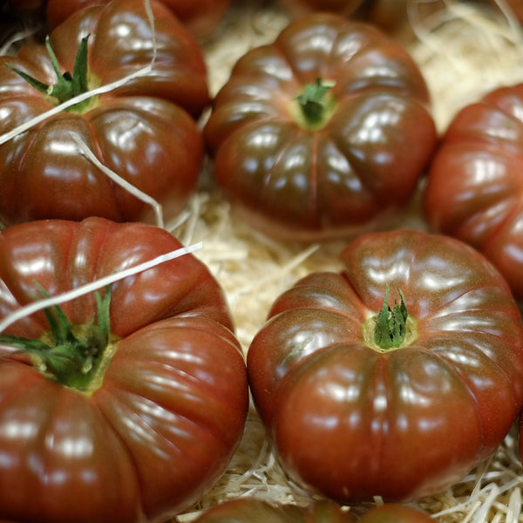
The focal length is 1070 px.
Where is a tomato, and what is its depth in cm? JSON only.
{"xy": [321, 131], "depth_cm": 42.6}
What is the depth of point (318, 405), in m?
0.346
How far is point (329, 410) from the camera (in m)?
0.345
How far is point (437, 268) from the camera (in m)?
0.376
